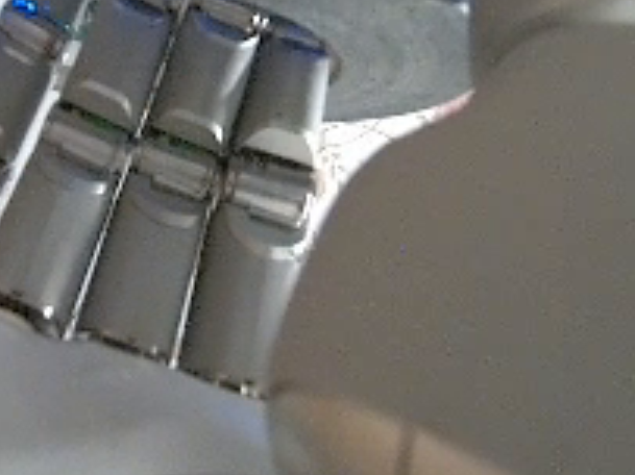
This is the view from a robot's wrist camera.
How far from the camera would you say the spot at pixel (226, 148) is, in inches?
4.7
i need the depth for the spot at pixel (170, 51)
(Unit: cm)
11.8
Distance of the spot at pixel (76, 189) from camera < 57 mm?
no
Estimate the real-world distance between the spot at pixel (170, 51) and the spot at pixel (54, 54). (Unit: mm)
21
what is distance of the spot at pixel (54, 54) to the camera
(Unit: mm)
115
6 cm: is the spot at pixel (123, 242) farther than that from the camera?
yes
